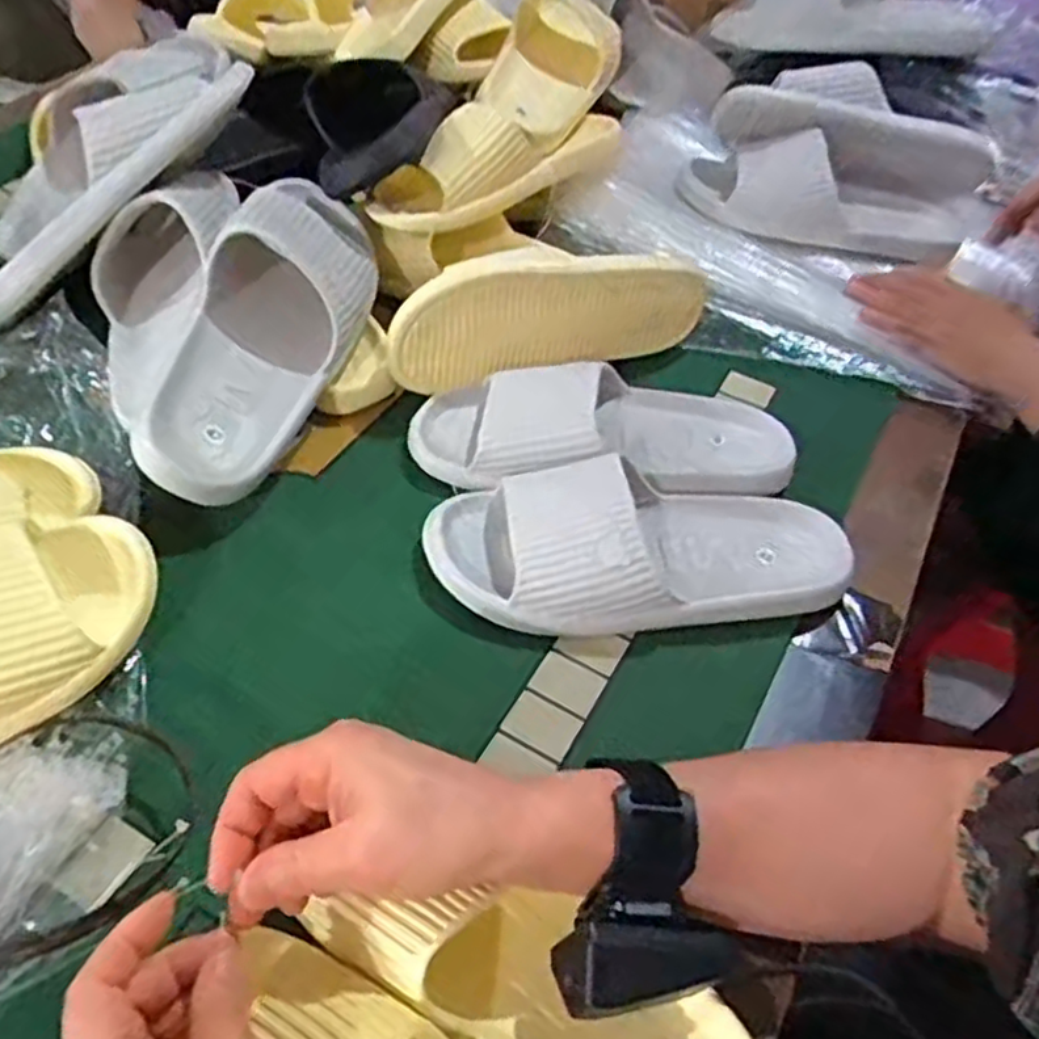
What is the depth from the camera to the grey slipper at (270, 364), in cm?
56.5
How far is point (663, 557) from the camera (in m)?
0.49
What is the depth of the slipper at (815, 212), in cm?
77.2
